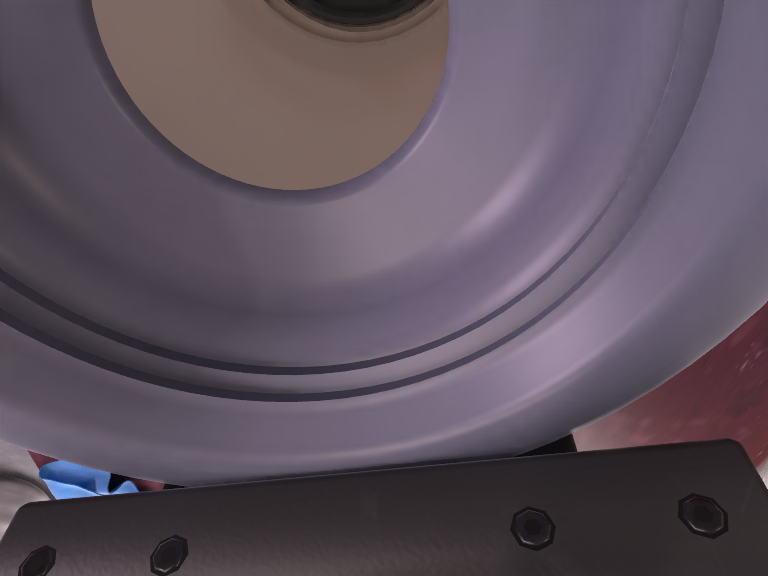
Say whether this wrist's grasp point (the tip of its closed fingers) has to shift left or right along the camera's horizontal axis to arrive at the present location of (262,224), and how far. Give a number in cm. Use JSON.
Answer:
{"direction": "left", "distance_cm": 1.8}

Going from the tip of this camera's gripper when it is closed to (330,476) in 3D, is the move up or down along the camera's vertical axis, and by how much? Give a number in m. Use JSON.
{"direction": "down", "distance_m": 0.023}

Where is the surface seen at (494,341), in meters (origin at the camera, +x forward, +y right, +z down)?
(0.067, 0.014, 0.007)

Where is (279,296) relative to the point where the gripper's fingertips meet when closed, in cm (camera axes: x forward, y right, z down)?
(-5.1, -1.6, 0.0)

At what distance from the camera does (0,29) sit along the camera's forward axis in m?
0.058

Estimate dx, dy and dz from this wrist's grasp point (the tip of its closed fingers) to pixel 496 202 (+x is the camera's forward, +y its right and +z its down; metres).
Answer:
(-0.061, 0.015, -0.013)

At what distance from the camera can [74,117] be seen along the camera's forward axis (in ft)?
0.214

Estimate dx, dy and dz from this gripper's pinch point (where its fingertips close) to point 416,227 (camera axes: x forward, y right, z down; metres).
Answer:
(-0.056, 0.004, -0.010)

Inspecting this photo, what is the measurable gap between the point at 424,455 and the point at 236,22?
8.81 inches

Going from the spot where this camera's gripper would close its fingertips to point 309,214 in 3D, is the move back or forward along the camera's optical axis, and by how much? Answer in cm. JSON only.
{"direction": "back", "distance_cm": 5.6}

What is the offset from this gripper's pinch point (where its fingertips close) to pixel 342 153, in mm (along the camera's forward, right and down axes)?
(53, -15, -49)

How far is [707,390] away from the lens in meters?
0.512

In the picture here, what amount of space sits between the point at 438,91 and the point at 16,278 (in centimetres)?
5.8

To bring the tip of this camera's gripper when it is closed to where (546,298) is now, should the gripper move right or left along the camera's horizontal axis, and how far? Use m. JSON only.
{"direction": "right", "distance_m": 0.019}

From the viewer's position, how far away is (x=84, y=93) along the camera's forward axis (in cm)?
6.4

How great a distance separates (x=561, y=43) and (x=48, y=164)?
0.065 metres

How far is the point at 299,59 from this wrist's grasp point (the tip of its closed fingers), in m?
0.163

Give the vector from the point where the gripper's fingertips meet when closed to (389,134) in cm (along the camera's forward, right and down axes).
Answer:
(6.2, 0.2, -5.8)

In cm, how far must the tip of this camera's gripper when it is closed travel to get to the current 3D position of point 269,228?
5.8

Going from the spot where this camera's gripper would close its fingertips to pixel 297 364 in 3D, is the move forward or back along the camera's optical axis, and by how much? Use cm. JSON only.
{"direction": "back", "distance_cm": 5.6}
